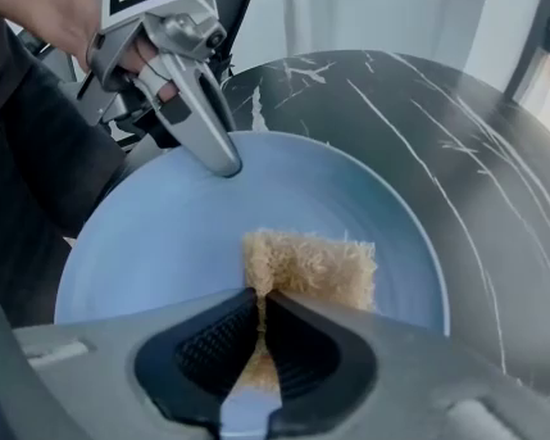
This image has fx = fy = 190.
Input: Could you estimate how far the spot at (296, 175) is from the camera?
Output: Approximately 14.7 centimetres
Input: what is the distance from camera to the spot at (304, 46) minus the distance to the spot at (285, 95)
Output: Approximately 43.9 centimetres
Input: Has the spot at (310, 320) got more than 4 centimetres of space between it and the camera?
Output: Yes
Input: Okay, the spot at (140, 307) versus the spot at (250, 126): which one's closer to the camera?
Output: The spot at (140, 307)
Input: Say whether the spot at (317, 271) is located less than 5.3 centimetres from the camera that shot this.
Output: No
Input: What is the direct line distance between the spot at (310, 320) and the spot at (250, 126)?
Output: Approximately 20.3 centimetres
Input: Distance of the spot at (317, 271) relative to the spot at (304, 46)?
Output: Approximately 99.0 centimetres
